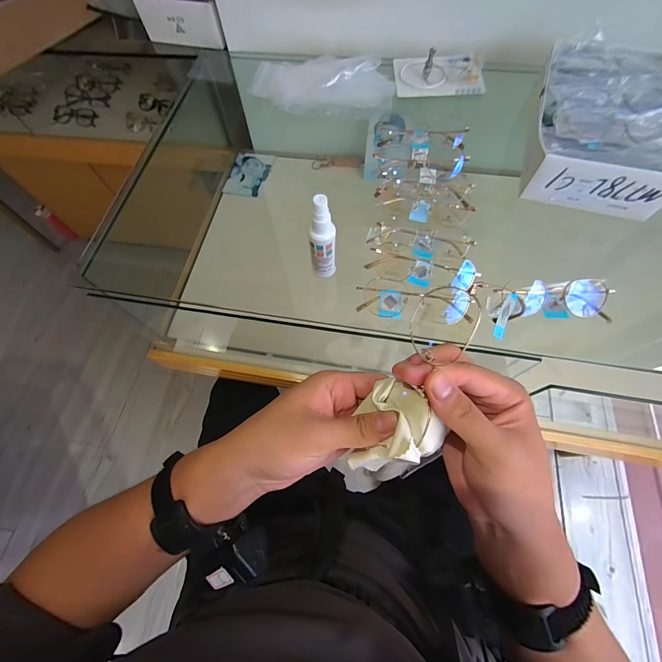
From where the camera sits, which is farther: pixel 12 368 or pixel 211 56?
pixel 12 368

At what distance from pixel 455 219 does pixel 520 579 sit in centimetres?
37.6

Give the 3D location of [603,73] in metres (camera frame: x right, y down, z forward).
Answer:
(0.370, -0.352, 0.445)

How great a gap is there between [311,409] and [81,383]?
142.3 cm

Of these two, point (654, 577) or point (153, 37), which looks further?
point (654, 577)

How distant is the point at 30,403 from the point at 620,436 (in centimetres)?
213.0

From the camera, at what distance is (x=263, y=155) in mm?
801

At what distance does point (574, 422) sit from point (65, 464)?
1836 mm

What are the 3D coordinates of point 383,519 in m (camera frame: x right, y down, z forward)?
(0.073, 0.267, 0.468)

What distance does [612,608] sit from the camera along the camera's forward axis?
3.189ft

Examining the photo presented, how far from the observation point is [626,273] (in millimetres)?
1164

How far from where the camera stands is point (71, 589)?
25.4 cm

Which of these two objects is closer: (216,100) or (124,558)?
(124,558)

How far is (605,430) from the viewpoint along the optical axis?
3.801 ft

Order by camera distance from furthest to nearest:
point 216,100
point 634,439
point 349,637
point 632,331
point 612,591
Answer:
1. point 632,331
2. point 634,439
3. point 612,591
4. point 216,100
5. point 349,637

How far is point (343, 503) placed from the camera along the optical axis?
1.593ft

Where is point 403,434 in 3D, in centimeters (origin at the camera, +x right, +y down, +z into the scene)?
(4.7, 6.9, 21.7)

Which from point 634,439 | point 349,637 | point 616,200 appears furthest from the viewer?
point 634,439

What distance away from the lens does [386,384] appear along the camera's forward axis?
241 millimetres

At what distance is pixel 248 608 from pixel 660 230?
1.434m

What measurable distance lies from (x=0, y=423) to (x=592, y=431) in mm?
2137

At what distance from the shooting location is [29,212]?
4.539 feet

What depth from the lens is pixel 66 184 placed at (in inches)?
53.68
